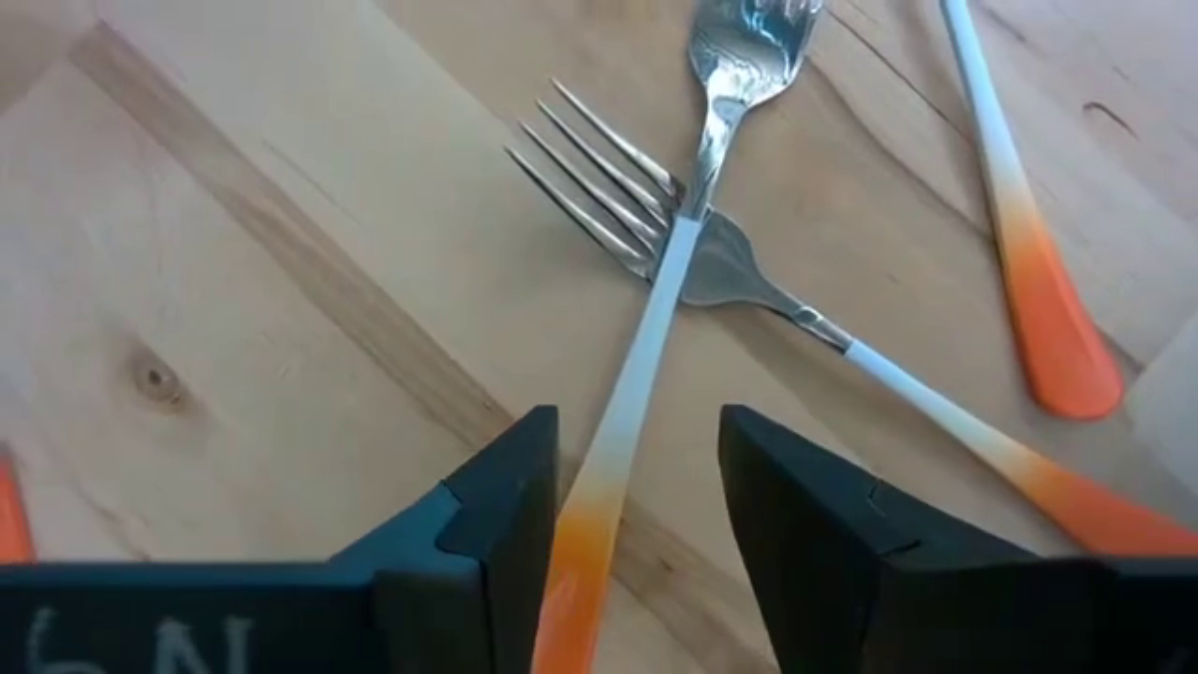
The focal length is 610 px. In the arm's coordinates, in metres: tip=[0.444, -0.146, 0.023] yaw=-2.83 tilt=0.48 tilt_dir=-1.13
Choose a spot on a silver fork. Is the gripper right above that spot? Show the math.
Silver fork: pixel (656, 307)
Going straight down, the gripper lands at: (650, 434)
Gap right in the picture ≈ 0.002 m
Gap up in the picture ≈ 0.028 m
Picture right, in the arm's axes = (cos(yaw), sin(yaw)) = (cos(-2.83), sin(-2.83)) = (-0.952, -0.307)
Picture up, in the arm's axes = (-sin(yaw), cos(yaw)) = (0.307, -0.952)
Move = gap right × picture right + gap up × picture up = 0.002 × (-0.952, -0.307) + 0.028 × (0.307, -0.952) = (0.007, -0.027) m
New position = tip + move = (0.444, -0.146) + (0.007, -0.027) = (0.451, -0.173) m
Distance to move = √(0.007² + (-0.027)²) = 0.028 m
Lined up (within 0.02 m)? 0.028 ≥ 0.02, so no
